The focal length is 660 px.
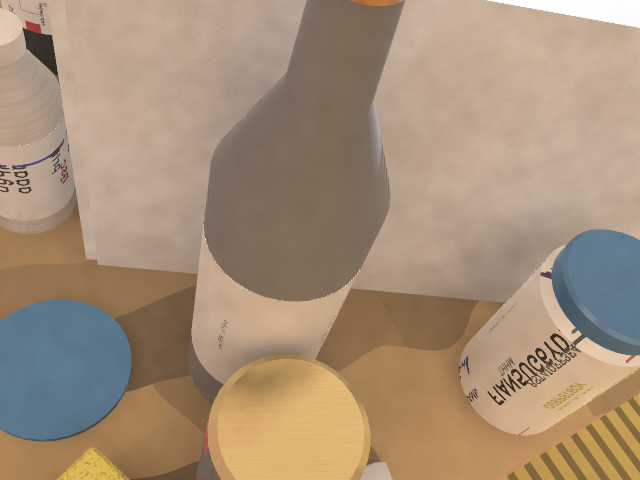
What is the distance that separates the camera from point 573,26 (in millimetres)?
284

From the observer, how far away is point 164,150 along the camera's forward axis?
13.66 inches

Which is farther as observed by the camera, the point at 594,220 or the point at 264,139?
the point at 594,220

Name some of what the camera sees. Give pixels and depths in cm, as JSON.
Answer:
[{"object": "coaster", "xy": [60, 369], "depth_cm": 39.3}]

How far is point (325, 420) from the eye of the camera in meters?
0.30

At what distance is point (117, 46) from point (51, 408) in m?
0.21

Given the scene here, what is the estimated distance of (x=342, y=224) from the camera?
25.0 centimetres

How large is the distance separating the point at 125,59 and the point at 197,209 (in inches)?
4.49

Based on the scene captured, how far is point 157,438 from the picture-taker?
0.39 m

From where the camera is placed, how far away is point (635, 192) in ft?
1.25

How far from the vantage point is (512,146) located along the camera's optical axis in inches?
13.70

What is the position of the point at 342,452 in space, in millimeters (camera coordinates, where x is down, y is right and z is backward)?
(94, 10, -293)

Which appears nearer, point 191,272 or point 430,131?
point 430,131

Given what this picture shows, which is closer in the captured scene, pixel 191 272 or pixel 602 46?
pixel 602 46

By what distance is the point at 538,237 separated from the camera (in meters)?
0.42

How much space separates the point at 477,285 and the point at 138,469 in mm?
254

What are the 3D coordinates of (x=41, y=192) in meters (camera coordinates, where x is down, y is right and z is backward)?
(-0.030, -0.173, -0.413)

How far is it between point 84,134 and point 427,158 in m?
0.18
